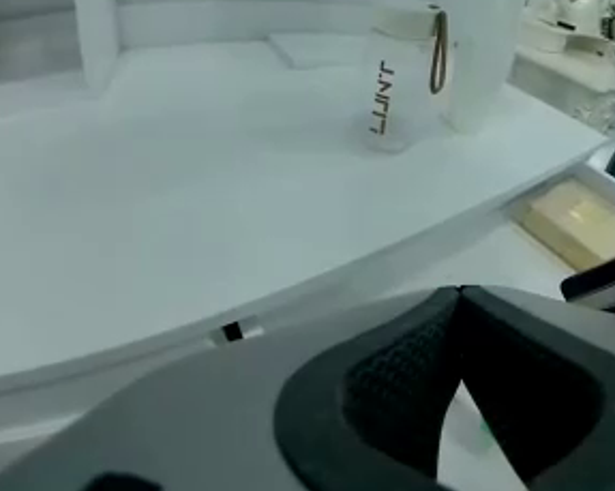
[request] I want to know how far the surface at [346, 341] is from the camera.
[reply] 3.5 inches
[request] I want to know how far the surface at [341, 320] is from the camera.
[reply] 4.0 inches
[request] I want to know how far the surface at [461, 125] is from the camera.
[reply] 14.2 inches
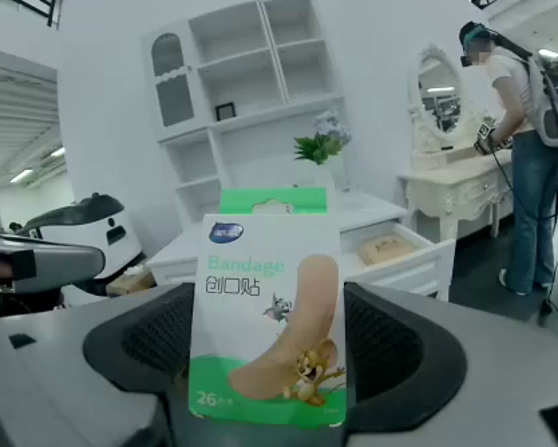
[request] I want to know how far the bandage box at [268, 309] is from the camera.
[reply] 3.3 inches
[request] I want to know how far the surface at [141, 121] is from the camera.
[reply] 42.5 inches
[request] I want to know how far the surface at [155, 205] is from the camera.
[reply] 50.1 inches
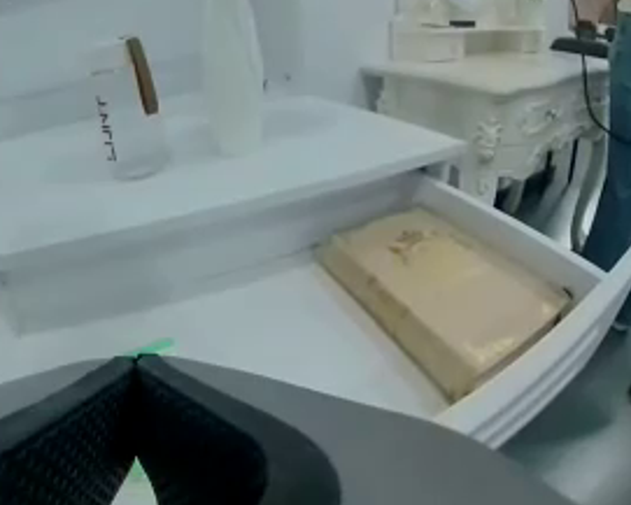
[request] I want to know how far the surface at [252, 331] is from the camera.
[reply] 14.2 inches
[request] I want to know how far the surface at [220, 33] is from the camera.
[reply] 12.8 inches
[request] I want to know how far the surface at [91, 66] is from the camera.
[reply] 10.7 inches
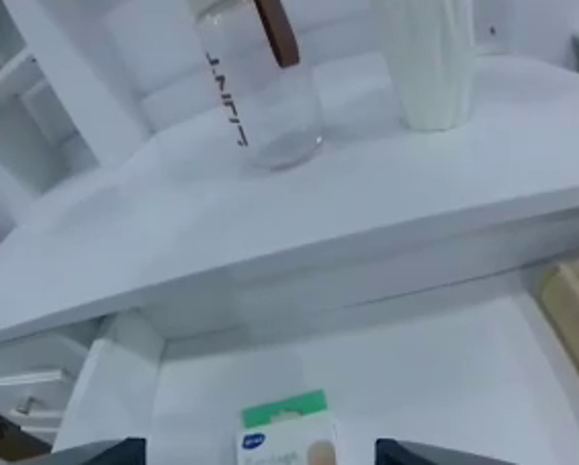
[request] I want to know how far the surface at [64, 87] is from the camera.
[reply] 16.9 inches
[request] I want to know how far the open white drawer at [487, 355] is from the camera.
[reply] 8.1 inches
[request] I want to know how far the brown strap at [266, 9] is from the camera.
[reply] 7.1 inches
